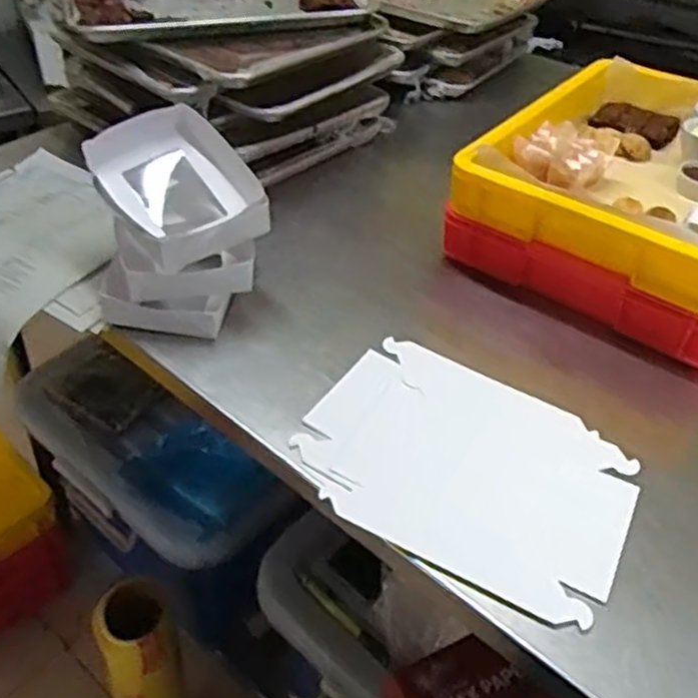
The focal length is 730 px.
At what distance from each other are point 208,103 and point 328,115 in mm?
201

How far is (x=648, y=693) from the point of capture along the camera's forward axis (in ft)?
1.829

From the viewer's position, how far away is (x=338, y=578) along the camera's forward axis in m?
0.958

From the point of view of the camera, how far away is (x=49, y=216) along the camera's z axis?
96.6cm

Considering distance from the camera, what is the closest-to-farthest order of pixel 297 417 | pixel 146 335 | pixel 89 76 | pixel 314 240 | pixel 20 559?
pixel 297 417 → pixel 146 335 → pixel 314 240 → pixel 89 76 → pixel 20 559

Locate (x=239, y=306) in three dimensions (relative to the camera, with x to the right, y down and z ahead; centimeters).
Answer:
(-12.7, -4.9, 84.8)

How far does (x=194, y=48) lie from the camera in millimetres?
996

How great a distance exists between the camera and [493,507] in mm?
661

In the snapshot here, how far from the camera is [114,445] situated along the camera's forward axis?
1070 mm

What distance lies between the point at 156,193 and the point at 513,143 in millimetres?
501

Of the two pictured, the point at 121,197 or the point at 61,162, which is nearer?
the point at 121,197

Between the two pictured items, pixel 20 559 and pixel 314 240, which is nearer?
pixel 314 240

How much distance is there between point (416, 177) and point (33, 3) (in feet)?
5.945

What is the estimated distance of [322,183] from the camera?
3.602 ft

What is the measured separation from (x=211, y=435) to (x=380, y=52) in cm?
63.4

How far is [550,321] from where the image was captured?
86.8 centimetres

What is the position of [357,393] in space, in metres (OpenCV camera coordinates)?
(0.008, 0.044, 0.756)

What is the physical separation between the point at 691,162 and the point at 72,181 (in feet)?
2.770

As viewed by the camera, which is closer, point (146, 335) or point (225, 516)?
point (146, 335)

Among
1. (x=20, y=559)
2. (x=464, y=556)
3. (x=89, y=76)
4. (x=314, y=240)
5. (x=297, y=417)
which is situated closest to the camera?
(x=464, y=556)

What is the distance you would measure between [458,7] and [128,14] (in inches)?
25.70

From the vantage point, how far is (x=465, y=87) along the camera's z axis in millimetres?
1326

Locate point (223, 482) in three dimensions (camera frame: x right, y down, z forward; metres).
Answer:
(-0.173, 0.183, 1.019)
